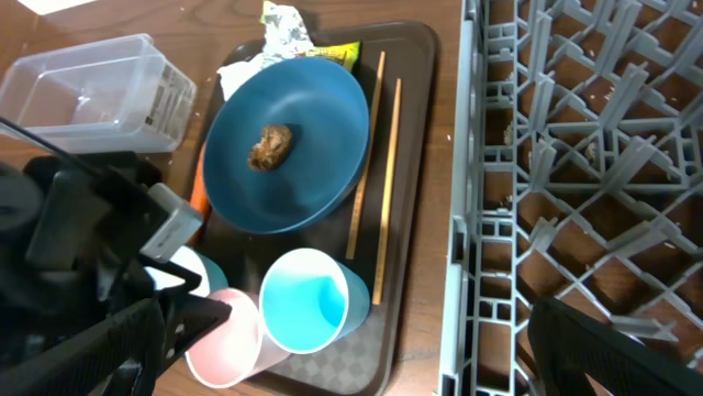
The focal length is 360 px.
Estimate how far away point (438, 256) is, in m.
0.326
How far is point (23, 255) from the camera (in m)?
0.178
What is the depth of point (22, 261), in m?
0.179
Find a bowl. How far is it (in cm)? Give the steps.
Location: (303, 94)
Endpoints: (286, 61), (286, 230)
Size in the image = 230 − 61 = 169 px
Actual size ≈ 19.3 cm
Distance from the camera = focal length × actual size ÷ size in the image = 360 × 19.3 ÷ 169 = 41.1 cm
